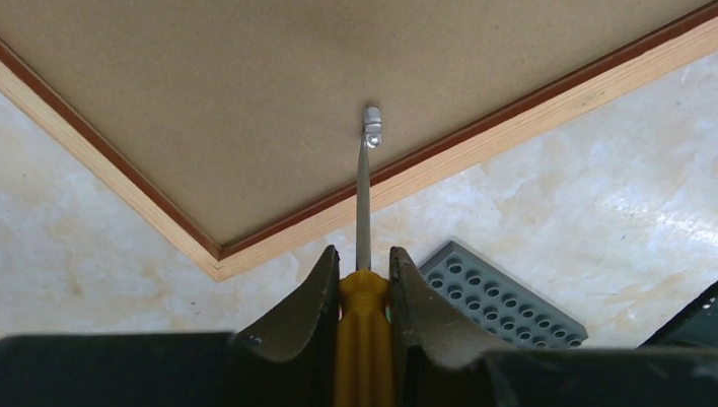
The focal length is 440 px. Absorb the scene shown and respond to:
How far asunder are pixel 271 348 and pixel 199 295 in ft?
0.83

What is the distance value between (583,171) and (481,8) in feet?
0.35

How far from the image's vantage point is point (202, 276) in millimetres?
289

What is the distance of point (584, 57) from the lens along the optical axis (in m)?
0.18

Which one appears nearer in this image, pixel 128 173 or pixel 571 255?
pixel 128 173

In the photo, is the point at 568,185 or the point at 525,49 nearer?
the point at 525,49

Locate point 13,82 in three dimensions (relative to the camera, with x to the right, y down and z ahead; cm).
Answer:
(-15.3, -5.3, 19.5)

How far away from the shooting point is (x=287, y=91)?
20.2cm

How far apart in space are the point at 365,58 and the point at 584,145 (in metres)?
0.12

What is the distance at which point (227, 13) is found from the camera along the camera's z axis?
183 mm

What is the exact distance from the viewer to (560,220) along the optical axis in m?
0.25

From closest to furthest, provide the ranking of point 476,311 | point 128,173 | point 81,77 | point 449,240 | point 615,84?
point 615,84, point 81,77, point 128,173, point 449,240, point 476,311

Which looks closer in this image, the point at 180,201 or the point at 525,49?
the point at 525,49

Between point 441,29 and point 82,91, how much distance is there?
16.8 cm

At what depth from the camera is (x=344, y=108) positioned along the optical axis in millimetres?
205

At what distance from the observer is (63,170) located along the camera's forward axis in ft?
0.80

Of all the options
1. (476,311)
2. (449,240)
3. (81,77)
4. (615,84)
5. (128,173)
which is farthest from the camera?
(476,311)

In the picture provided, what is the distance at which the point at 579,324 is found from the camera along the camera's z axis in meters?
0.30

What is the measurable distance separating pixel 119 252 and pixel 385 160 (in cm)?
18.4

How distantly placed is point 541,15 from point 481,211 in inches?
4.26

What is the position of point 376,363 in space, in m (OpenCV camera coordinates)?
(0.004, 0.035, 0.096)

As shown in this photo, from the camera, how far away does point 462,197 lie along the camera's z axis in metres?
0.24

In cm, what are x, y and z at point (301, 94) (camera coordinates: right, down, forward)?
(-2.6, -5.0, 20.2)
